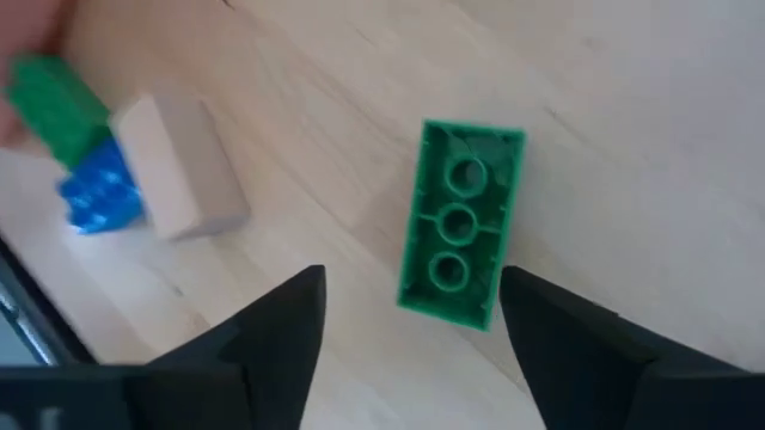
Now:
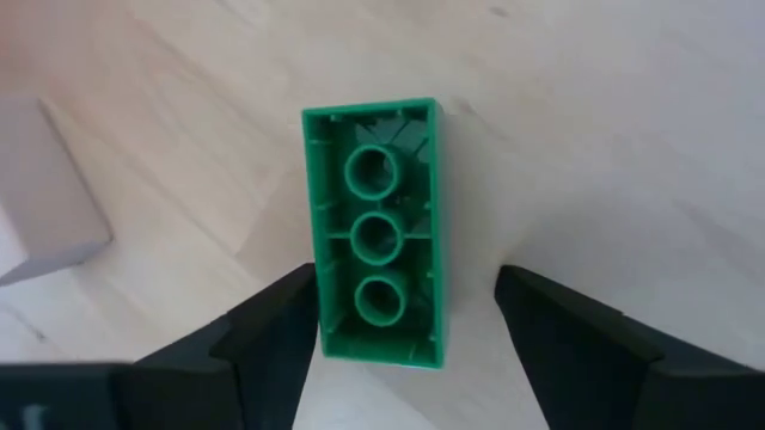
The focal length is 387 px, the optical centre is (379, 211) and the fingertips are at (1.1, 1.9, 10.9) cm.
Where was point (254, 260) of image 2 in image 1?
[365, 235]
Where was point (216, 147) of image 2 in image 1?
[343, 141]
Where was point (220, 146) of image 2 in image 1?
[346, 140]
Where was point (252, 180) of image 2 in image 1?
[369, 168]
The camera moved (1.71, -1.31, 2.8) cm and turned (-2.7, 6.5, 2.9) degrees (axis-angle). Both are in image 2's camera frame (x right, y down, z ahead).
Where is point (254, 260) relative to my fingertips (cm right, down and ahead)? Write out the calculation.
Match in image 1: (365, 235)
Lens distortion: small
Without the rotation = (365, 235) rotated by (2.7, -6.5, -2.9) degrees = (322, 219)
Shift in x = 322 - 254 = 68 px
Pixels from centre = 322 - 379 = -57 px
Depth = (focal length * move right - pixels from centre * move ahead) / shift = (387 * 1.71 - (-57) * 2.8) / 68 = (661.77 - (-159.6)) / 68 = 821.37 / 68 = 12.1 cm
Right of the camera = (x - centre x) * depth / focal length = (254 - 379) * 12.1 / 387 = -3.9 cm
Down from the camera = (y - centre y) * depth / focal length = (260 - 211) * 12.1 / 387 = 1.5 cm
From the fingertips = (right, down, depth) - fingertips = (-3.9, 1.5, 12.1) - (1.1, 1.9, 10.9) = (-5.0, -0.4, 1.2) cm
Would the fingertips close on that exact spot? no
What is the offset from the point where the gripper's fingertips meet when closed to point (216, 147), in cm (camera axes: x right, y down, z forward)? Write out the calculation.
Match in image 1: (343, 141)
Lens distortion: small
Without the rotation = (343, 141) rotated by (2.7, -6.5, -2.9) degrees = (293, 124)
Shift in x = 293 - 216 = 77 px
Pixels from centre = 293 - 379 = -86 px
Depth = (focal length * move right - pixels from centre * move ahead) / shift = (387 * 1.71 - (-86) * 2.8) / 77 = (661.77 - (-240.8)) / 77 = 902.57 / 77 = 11.7 cm
Right of the camera = (x - centre x) * depth / focal length = (216 - 379) * 11.7 / 387 = -4.9 cm
Down from the camera = (y - centre y) * depth / focal length = (147 - 211) * 11.7 / 387 = -1.9 cm
From the fingertips = (right, down, depth) - fingertips = (-4.9, -1.9, 11.7) - (1.1, 1.9, 10.9) = (-6.0, -3.8, 0.8) cm
Would the fingertips close on that exact spot? no
